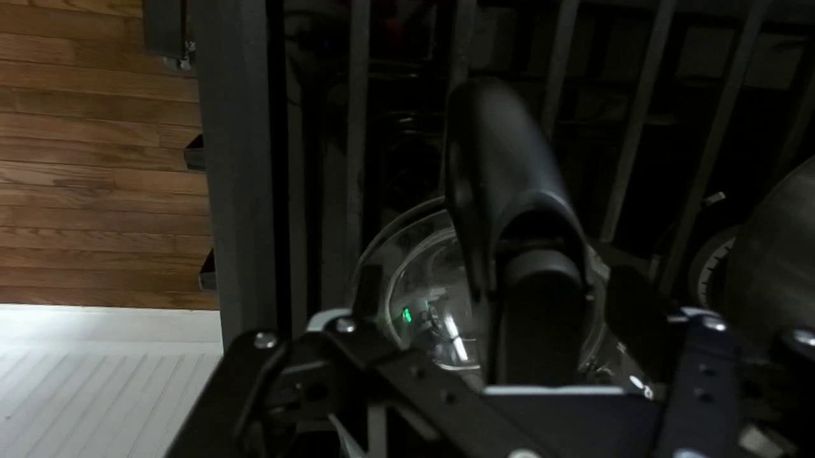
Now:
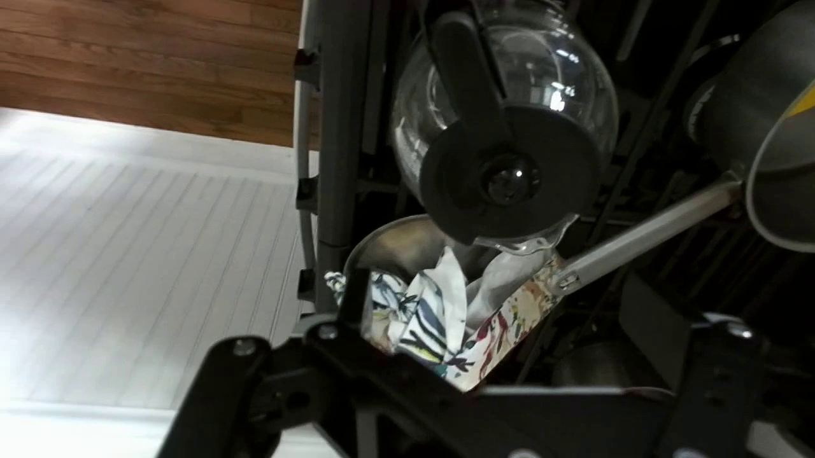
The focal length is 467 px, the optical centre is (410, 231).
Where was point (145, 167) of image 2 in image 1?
[87, 354]
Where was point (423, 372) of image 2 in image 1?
on the gripper
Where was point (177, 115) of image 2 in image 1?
[130, 291]
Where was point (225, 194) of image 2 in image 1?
[177, 377]
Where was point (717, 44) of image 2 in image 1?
[707, 202]
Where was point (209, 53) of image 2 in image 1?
[166, 226]
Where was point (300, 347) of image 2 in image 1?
on the gripper
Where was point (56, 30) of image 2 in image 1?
[2, 218]
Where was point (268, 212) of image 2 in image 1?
hidden
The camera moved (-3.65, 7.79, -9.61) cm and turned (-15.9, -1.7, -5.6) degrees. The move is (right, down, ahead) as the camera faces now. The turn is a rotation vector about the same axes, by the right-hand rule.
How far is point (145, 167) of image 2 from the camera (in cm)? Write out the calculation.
In image 1: (87, 354)
Lens distortion: small
With the camera's turn undone = (87, 354) rotated by (15.9, 1.7, 5.6) degrees = (111, 191)
Shift in x = 111 - 145 = -34 px
Pixels from centre = 111 - 410 = -299 px
Depth = (focal length × move right - pixels from centre × move ahead) / shift = (467 × (-3.65) - (-299) × (-9.61)) / (-34) = (-1704.55 - 2873.39) / (-34) = -4577.94 / (-34) = 134.6 cm
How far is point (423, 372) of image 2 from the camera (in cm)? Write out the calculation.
In image 1: it moves with the camera, so can't triangulate
Depth by eye ≈ 9.3 cm
